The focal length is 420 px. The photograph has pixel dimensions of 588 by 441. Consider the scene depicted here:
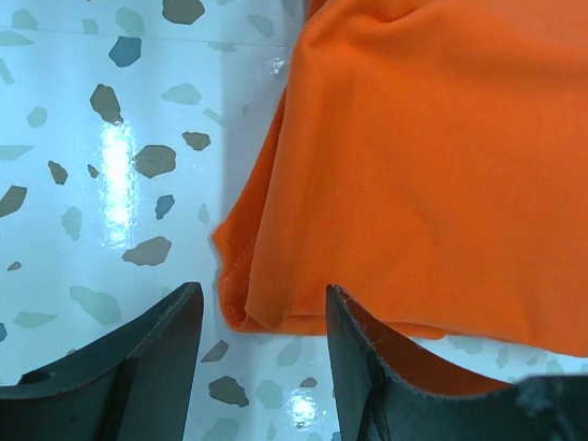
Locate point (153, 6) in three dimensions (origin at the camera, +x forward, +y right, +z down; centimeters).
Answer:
(18.6, -6.3, -9.6)

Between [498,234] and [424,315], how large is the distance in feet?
0.173

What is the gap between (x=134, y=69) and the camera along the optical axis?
183 millimetres

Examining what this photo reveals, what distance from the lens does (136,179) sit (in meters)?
0.182

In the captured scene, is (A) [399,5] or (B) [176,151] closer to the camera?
(A) [399,5]

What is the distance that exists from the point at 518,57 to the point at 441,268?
0.098 m

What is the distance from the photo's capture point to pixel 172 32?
7.40 inches

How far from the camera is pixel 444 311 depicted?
19.8 cm

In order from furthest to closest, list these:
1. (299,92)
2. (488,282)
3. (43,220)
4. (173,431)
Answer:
(488,282)
(43,220)
(299,92)
(173,431)

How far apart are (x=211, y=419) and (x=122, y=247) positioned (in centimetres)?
8.8

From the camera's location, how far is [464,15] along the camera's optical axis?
0.165 meters

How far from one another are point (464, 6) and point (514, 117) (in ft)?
0.183

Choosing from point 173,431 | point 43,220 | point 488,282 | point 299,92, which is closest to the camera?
point 173,431

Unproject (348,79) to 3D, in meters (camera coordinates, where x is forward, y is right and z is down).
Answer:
(0.158, 0.020, -0.053)

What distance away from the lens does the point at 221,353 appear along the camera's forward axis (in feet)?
0.625

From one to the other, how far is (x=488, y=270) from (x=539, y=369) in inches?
3.57

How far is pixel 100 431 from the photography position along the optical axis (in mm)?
63

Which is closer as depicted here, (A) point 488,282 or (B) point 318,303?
(B) point 318,303

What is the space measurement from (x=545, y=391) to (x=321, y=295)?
0.483ft

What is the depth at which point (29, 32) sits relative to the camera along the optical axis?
6.72 inches

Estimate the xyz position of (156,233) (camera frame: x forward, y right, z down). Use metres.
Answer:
(0.184, -0.061, 0.006)

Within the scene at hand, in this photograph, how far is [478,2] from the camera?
170 mm
